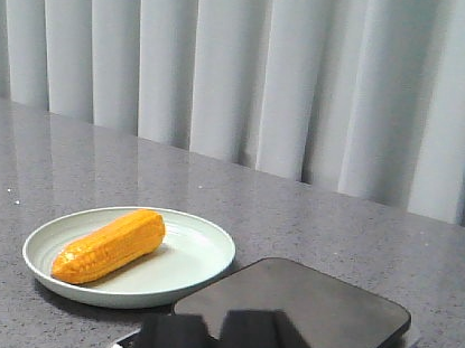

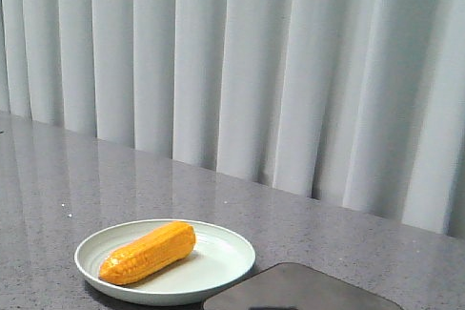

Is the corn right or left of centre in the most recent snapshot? left
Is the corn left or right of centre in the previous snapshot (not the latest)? left
